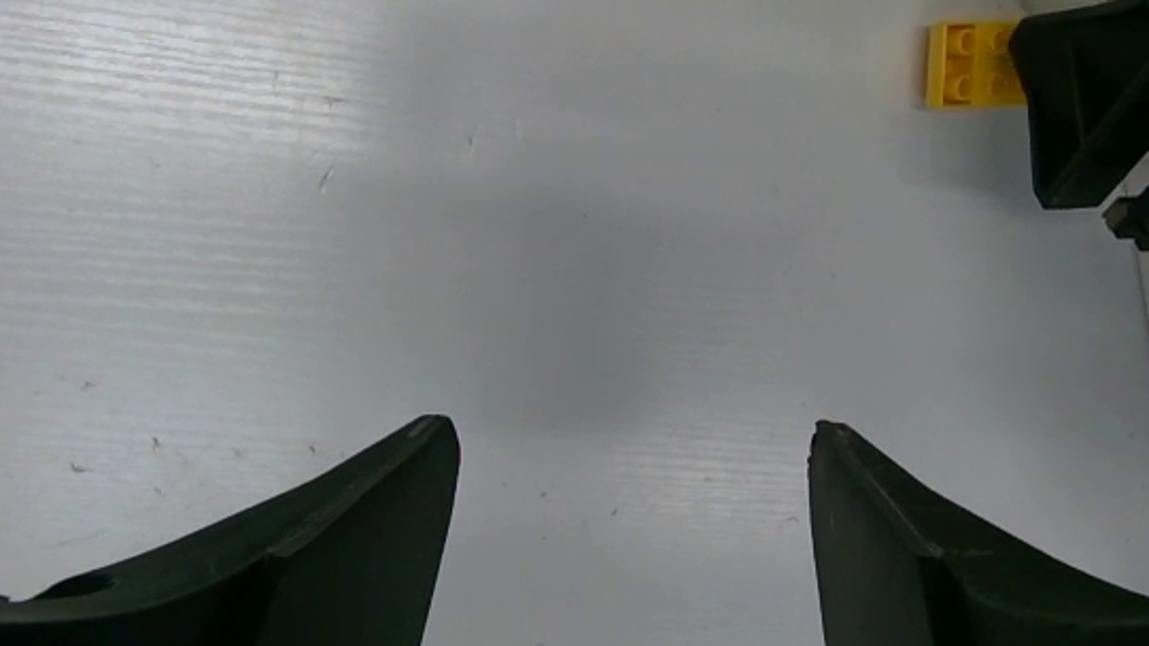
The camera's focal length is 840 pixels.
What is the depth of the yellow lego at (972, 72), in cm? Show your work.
True span: about 3.1 cm
Edges: (970, 22), (975, 107)
Span in pixels = sqrt((975 - 970)^2 + (107 - 22)^2) = 85 px
Depth = focal length * true span / span in pixels = 840 * 3.1 / 85 = 30.6 cm
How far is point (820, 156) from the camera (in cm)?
32.9
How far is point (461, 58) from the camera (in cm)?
28.3
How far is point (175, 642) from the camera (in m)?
0.067
